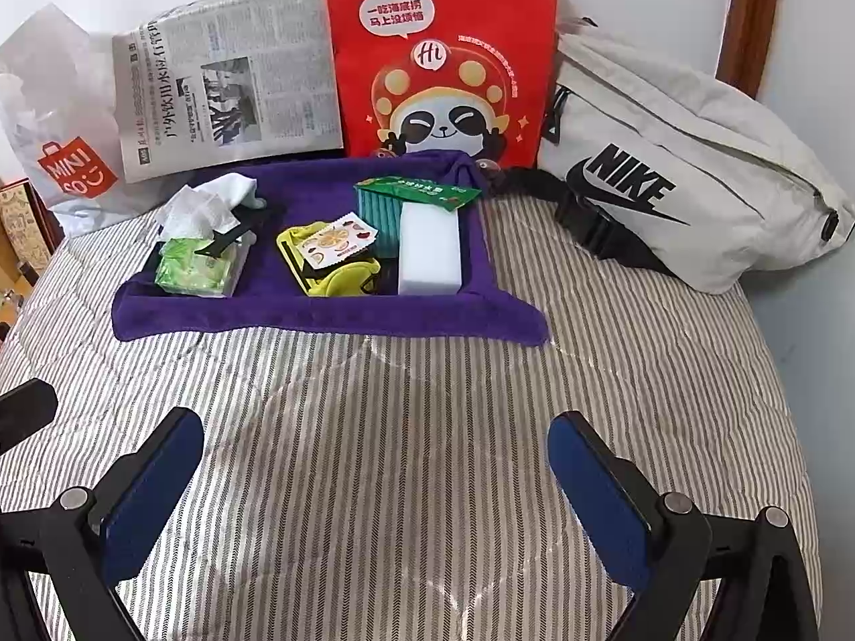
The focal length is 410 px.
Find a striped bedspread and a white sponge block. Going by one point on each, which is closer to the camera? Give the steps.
Striped bedspread: pixel (373, 538), depth ≈ 23.8 cm
White sponge block: pixel (429, 254), depth ≈ 34.3 cm
Depths: 23.8 < 34.3
Closer: striped bedspread
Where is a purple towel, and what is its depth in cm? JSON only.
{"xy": [313, 190], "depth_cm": 46.8}
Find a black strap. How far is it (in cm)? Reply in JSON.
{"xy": [589, 224], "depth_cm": 37.7}
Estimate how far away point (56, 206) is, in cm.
46.7
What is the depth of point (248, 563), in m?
0.228
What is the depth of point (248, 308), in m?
0.334
